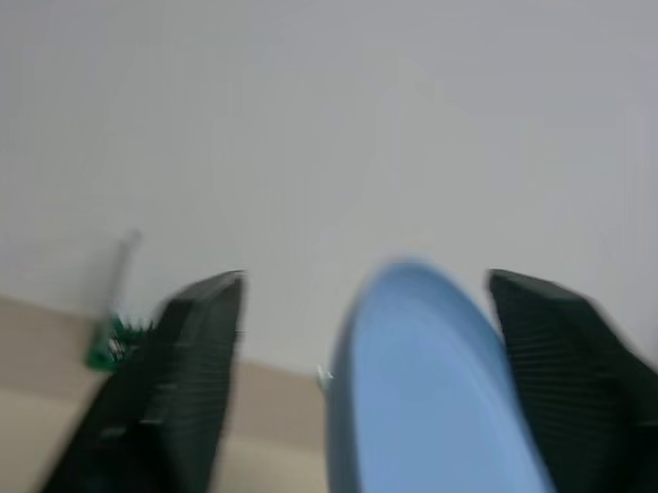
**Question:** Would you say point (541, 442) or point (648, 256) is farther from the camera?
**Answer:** point (648, 256)

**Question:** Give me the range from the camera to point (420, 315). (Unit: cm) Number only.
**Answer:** 23.8

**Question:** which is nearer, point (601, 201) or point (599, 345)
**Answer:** point (599, 345)

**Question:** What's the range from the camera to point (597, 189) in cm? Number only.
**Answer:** 83.5

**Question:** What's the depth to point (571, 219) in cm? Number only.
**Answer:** 83.6

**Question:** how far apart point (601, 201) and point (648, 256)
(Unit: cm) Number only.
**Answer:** 17.9

